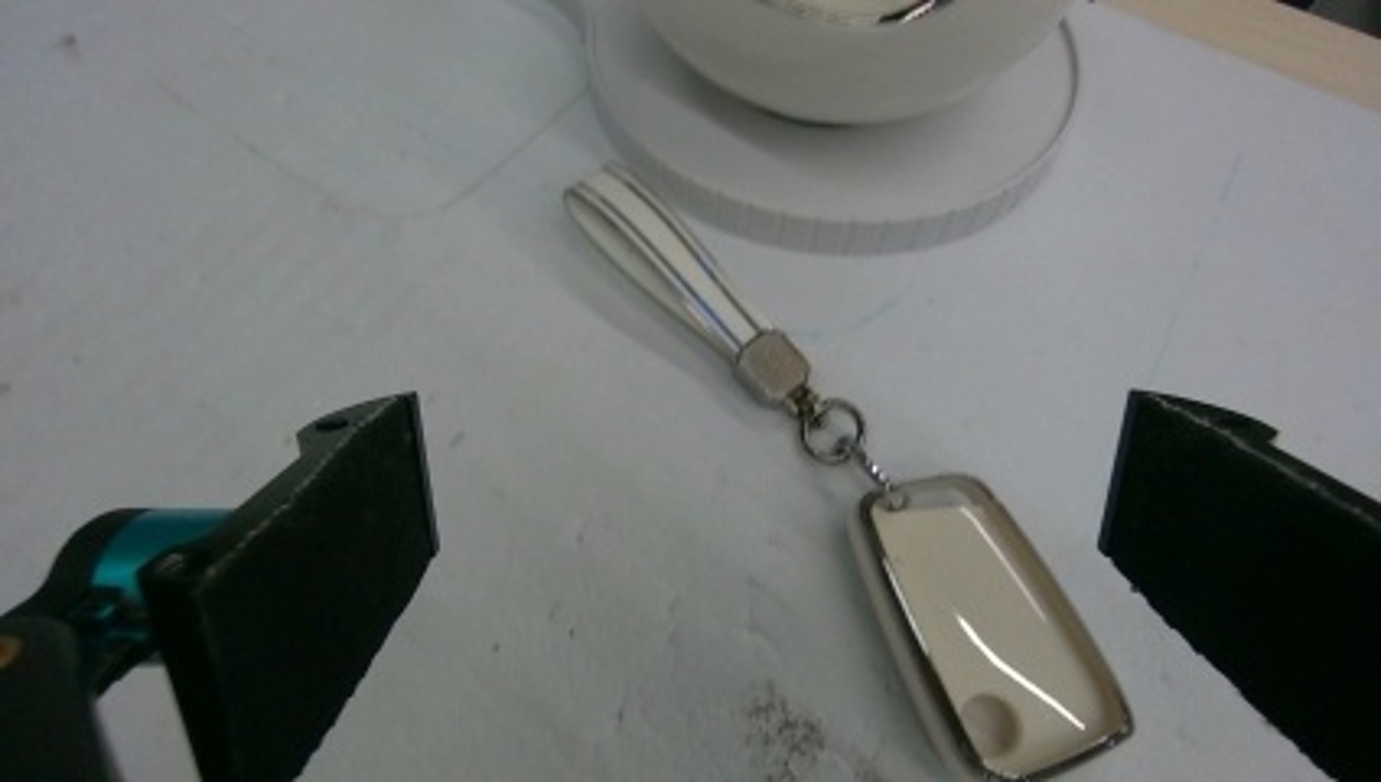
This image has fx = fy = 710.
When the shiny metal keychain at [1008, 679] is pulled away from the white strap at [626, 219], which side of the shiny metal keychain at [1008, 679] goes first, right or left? right
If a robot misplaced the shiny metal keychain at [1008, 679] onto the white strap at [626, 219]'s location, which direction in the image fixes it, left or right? right
